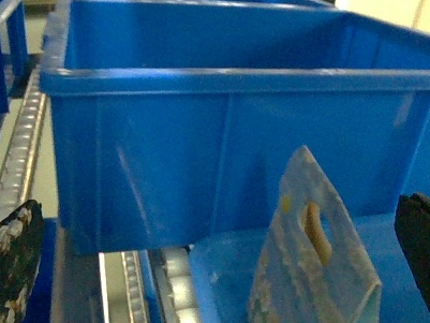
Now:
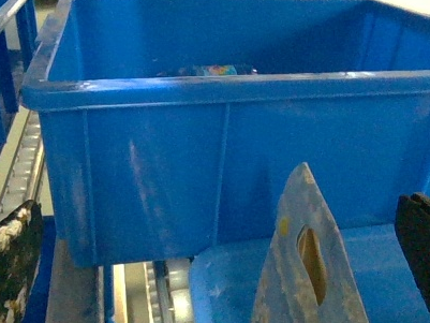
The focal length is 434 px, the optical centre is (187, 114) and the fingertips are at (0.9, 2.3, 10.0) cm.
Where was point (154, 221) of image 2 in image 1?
[157, 209]
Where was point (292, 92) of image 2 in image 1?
[288, 85]
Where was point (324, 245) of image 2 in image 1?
[326, 214]
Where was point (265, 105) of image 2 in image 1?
[263, 98]
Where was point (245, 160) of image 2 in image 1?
[243, 150]
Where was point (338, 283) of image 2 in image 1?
[342, 242]
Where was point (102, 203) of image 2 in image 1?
[109, 188]
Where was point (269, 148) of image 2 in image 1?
[265, 140]
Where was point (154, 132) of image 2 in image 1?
[162, 120]
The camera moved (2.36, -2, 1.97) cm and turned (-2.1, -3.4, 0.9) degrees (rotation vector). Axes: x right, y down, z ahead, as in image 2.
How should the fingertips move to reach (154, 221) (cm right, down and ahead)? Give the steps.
In image 1: (157, 209)
Lens distortion: small
Without the rotation = (157, 209) rotated by (2.1, 3.4, -0.9) degrees = (184, 193)
Shift in x = 184 - 154 = 30 px
Pixels from centre = 184 - 187 = -3 px
Depth = (focal length · move right - pixels from centre · move ahead) / shift = (434 · 2.36 - (-3) · 1.97) / 30 = (1024.24 - (-5.91)) / 30 = 1030.15 / 30 = 34.3 cm
Right of the camera = (x - centre x) · depth / focal length = (154 - 187) · 34.3 / 434 = -2.6 cm
Down from the camera = (y - centre y) · depth / focal length = (221 - 114) · 34.3 / 434 = 8.5 cm
From the fingertips = (right, down, depth) - fingertips = (-2.6, 8.5, 34.3) - (0.9, 2.3, 10.0) = (-3.5, 6.2, 24.3) cm
Is that point where the fingertips would close? no
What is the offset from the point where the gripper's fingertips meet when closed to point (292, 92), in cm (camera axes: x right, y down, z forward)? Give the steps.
In image 1: (288, 85)
Lens distortion: small
Without the rotation = (288, 85) rotated by (2.1, 3.4, -0.9) degrees = (315, 67)
Shift in y = 67 - 92 = -25 px
Pixels from centre = 67 - 114 = -47 px
Depth = (focal length · move down - pixels from centre · move ahead) / shift = (434 · (-2) - (-47) · 1.97) / (-25) = (-868 - (-92.59)) / (-25) = -775.41 / (-25) = 31.0 cm
Right of the camera = (x - centre x) · depth / focal length = (292 - 187) · 31.0 / 434 = 7.5 cm
Down from the camera = (y - centre y) · depth / focal length = (92 - 114) · 31.0 / 434 = -1.6 cm
From the fingertips = (right, down, depth) - fingertips = (7.5, -1.6, 31.0) - (0.9, 2.3, 10.0) = (6.6, -3.9, 21.0) cm
Is that point where the fingertips would close? no
